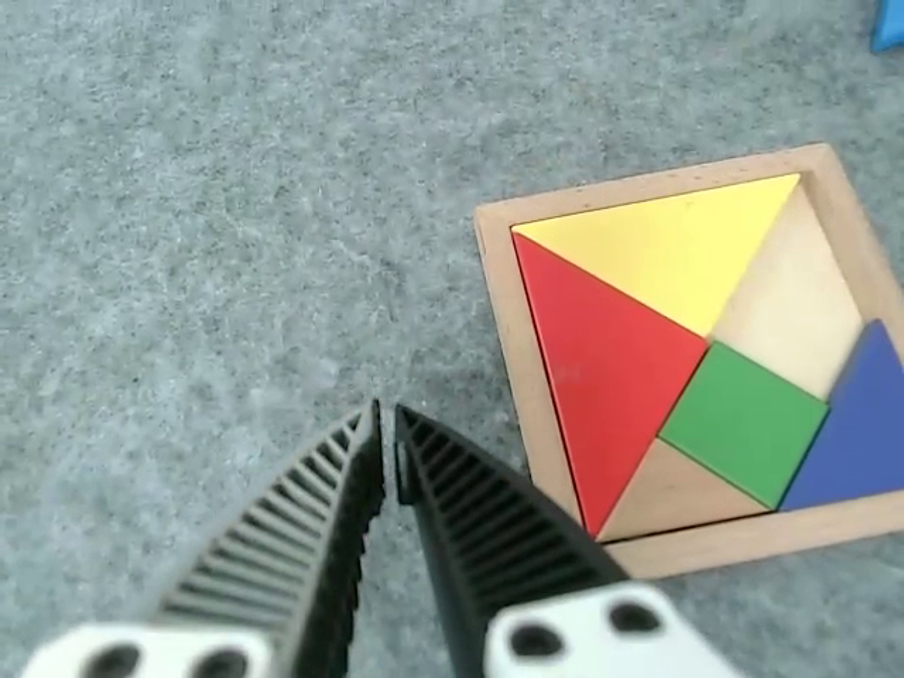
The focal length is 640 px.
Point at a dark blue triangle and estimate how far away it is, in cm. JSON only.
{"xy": [855, 458], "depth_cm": 17.1}
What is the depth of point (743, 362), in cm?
17.8
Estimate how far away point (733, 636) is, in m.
0.162
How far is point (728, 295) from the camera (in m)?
0.184
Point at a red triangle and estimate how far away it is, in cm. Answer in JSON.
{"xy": [619, 360], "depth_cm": 17.8}
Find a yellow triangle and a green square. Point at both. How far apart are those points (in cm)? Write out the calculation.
Yellow triangle: pixel (675, 253), depth ≈ 18.8 cm
Green square: pixel (739, 420), depth ≈ 17.3 cm
Offset across the image ≈ 4.8 cm
Depth offset = 18.8 - 17.3 = 1.5 cm
Total distance = sqrt(offset across the image^2 + depth offset^2) = sqrt(4.8^2 + 1.5^2) = 5.0 cm
